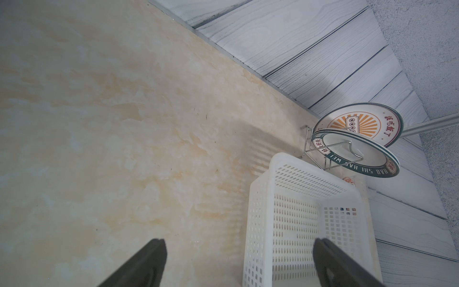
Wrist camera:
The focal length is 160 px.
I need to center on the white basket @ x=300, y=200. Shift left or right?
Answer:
My answer: right.
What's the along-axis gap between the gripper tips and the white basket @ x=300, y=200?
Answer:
Approximately 10.6 in.
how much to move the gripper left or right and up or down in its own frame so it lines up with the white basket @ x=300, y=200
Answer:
It's 7.0 in right and 8.8 in down in the gripper's frame.
